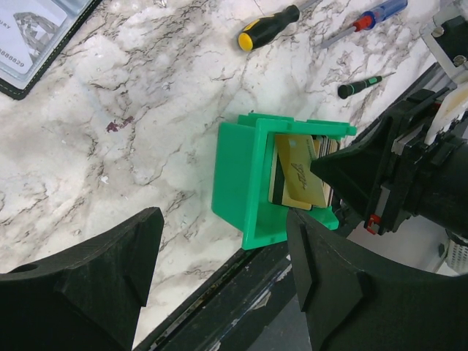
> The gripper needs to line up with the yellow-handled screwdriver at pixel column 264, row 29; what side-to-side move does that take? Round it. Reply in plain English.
My estimate is 3cm right.
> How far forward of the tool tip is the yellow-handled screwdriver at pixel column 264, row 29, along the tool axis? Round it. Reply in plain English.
21cm more.
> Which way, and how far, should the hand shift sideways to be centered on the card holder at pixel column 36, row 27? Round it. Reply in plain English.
For the card holder at pixel column 36, row 27: 13cm left.
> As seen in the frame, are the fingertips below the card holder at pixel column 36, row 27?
Yes.
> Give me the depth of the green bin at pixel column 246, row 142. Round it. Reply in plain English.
About 26cm.
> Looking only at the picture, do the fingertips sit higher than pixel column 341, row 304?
Yes.
